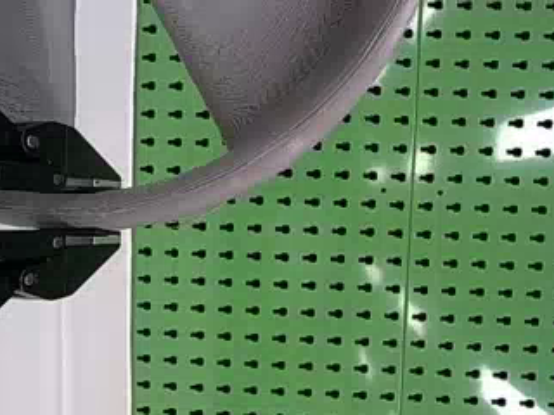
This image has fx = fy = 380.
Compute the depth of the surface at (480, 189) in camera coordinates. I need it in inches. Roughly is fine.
26 in
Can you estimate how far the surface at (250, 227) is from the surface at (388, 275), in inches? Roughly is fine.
10 in
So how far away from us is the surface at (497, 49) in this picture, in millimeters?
661 mm
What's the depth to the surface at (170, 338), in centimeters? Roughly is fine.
68 cm
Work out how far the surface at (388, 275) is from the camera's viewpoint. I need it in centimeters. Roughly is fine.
66 cm
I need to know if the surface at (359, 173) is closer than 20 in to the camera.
No
